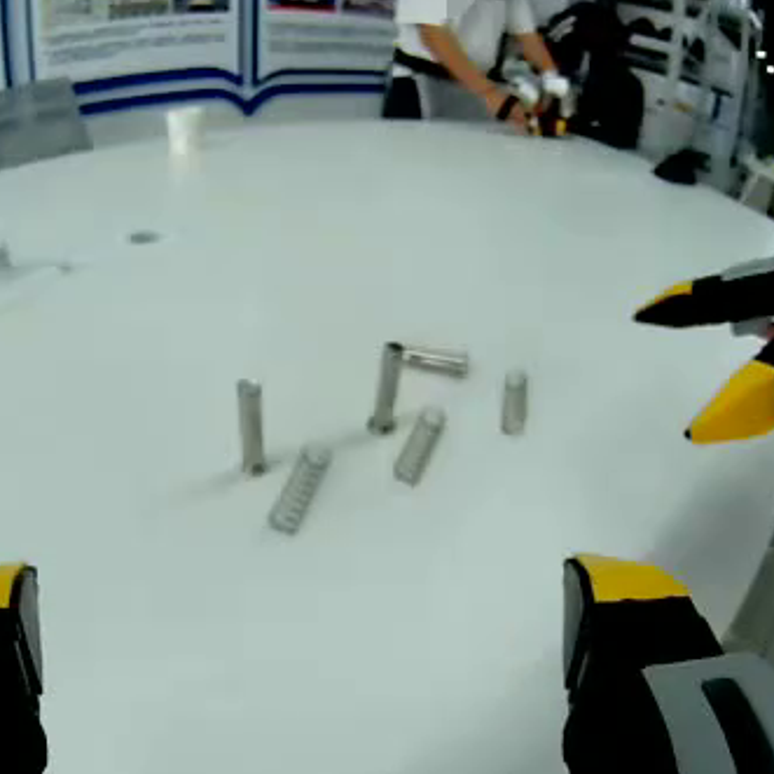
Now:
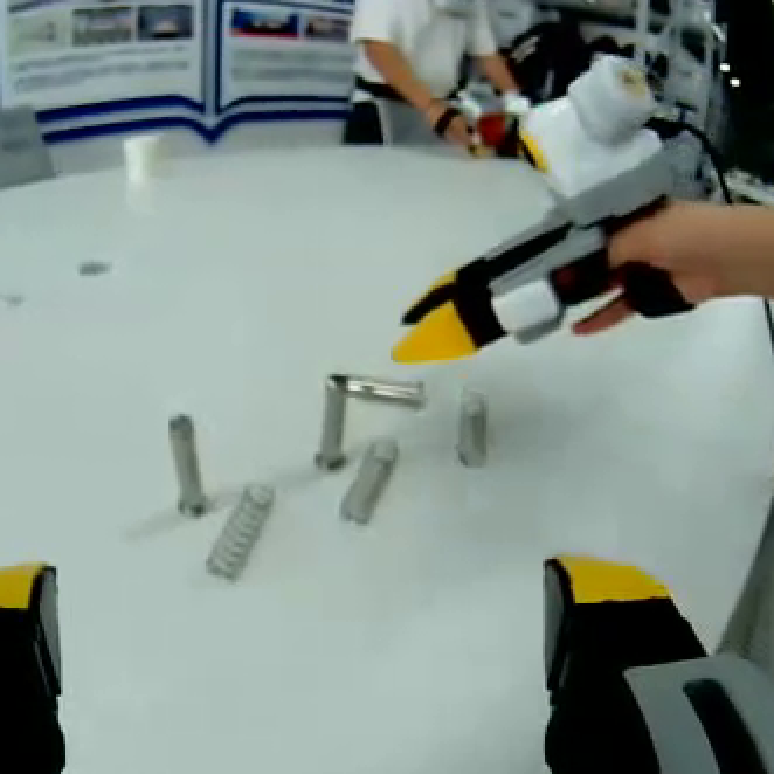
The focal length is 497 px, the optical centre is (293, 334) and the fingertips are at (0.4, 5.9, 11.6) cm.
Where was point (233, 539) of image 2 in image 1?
[293, 496]
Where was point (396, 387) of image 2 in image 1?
[442, 356]
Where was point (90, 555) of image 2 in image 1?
[149, 515]
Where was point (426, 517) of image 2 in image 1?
[473, 481]
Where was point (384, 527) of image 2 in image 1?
[433, 489]
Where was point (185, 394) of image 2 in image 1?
[241, 360]
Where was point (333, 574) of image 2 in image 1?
[385, 532]
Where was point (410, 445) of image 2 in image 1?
[456, 412]
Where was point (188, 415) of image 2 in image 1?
[249, 380]
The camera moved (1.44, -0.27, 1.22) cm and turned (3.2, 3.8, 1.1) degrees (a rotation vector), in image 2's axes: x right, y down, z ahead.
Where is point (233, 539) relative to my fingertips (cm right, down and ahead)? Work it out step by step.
Same point in image 1: (293, 496)
Lens distortion: too large to triangulate
Estimated depth ≈ 22.5 cm
Right of the camera ≈ -2.9 cm
Down from the camera ≈ 9.9 cm
Offset = (right, down, depth) − fingertips = (-2.9, 9.9, 22.5) − (0.4, 5.9, 11.6) = (-3.3, 4.0, 10.9) cm
Between the fingers? no
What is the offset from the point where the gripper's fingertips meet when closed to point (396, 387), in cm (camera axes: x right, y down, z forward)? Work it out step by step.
Same point in image 1: (442, 356)
Lens distortion: too large to triangulate
Estimated depth ≈ 33.2 cm
Right of the camera = (x − centre x) × depth ÷ focal length = (396 − 293) × 33.2 ÷ 497 = 6.9 cm
Down from the camera = (y − centre y) × depth ÷ focal length = (387 − 334) × 33.2 ÷ 497 = 3.5 cm
Offset = (right, down, depth) − fingertips = (6.9, 3.5, 33.2) − (0.4, 5.9, 11.6) = (6.5, -2.4, 21.6) cm
Between the fingers? no
